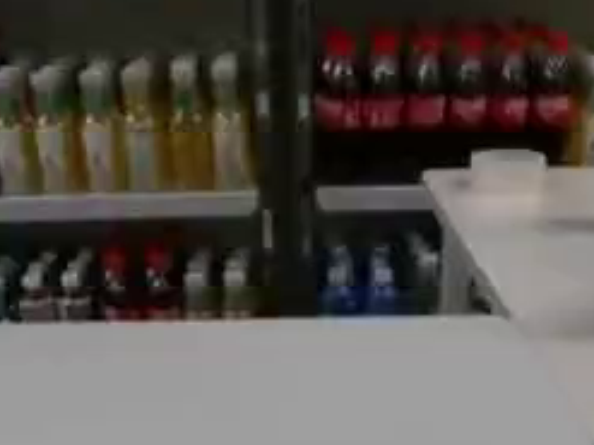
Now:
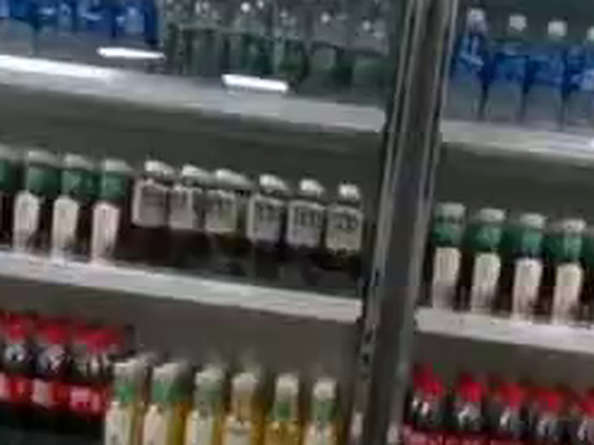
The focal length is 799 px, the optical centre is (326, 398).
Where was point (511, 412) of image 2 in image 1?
[429, 62]
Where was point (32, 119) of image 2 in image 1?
out of view
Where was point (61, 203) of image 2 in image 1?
out of view
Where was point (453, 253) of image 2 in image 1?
out of view
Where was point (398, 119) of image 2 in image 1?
out of view
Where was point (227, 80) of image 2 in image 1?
out of view
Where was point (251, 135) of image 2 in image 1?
out of view
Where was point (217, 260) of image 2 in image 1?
out of view
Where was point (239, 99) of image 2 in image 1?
out of view
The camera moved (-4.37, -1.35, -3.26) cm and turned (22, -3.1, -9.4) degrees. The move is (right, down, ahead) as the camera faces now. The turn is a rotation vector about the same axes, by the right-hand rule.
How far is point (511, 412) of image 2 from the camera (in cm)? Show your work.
Same point in image 1: (429, 62)
Lens distortion: small
With the camera's turn undone = (429, 62) rotated by (-22, 3.1, 9.4) degrees = (490, 407)
Shift in x = 490 - 511 = -21 px
Pixels from centre = 490 - 326 = 164 px
Depth = (focal length × move right - pixels from centre × move ahead) / shift = (799 × (-4.37) - 164 × (-3.26)) / (-21) = (-3491.63 - (-534.64)) / (-21) = -2956.99 / (-21) = 140.8 cm
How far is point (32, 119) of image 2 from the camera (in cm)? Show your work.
Same point in image 1: out of view, so can't triangulate
Estimated depth ≈ 171.0 cm
